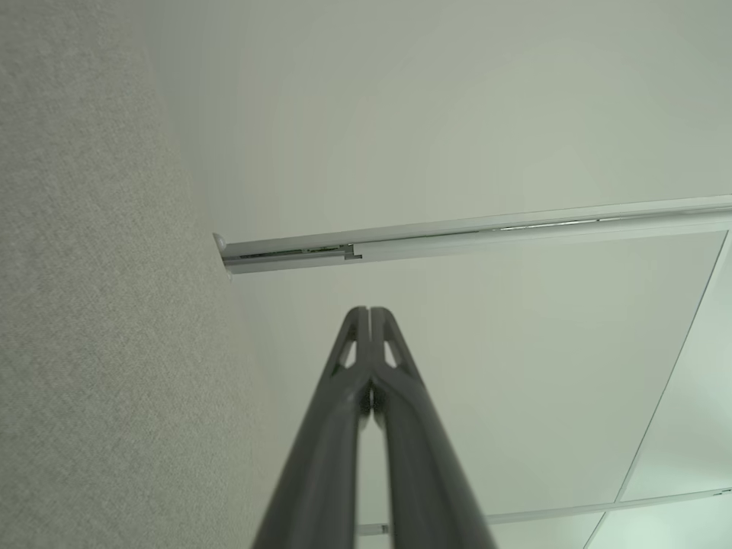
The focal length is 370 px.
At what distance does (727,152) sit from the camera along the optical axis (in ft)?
2.108

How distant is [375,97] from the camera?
0.619 meters

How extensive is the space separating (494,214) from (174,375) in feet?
2.057

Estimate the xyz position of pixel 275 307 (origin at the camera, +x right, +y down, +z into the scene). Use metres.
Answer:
(-0.192, 0.071, 0.798)

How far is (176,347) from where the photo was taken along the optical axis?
277mm

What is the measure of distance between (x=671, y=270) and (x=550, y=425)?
510mm

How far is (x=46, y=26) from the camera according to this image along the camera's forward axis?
197 millimetres

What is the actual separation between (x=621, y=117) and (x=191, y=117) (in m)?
0.737

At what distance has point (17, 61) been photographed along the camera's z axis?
17.4 cm

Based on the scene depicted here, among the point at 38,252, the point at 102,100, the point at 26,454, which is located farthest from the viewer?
the point at 102,100

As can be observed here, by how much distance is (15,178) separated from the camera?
166mm

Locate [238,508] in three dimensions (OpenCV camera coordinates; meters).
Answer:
(-0.118, 0.216, 0.334)

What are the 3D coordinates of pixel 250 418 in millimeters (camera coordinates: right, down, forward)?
(-128, 160, 409)

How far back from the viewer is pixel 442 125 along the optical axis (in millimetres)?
643

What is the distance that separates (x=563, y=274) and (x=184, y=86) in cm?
79.0

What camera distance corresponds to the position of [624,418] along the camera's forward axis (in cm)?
98.3

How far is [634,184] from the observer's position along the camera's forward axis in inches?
27.62

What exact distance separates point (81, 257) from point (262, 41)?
0.511 meters

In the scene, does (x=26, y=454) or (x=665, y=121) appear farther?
(x=665, y=121)

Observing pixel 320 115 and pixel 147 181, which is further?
pixel 320 115

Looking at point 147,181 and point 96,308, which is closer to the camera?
point 96,308

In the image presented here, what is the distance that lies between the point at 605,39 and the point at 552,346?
0.625 metres

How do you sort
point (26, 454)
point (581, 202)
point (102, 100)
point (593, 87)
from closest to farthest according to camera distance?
point (26, 454) → point (102, 100) → point (593, 87) → point (581, 202)
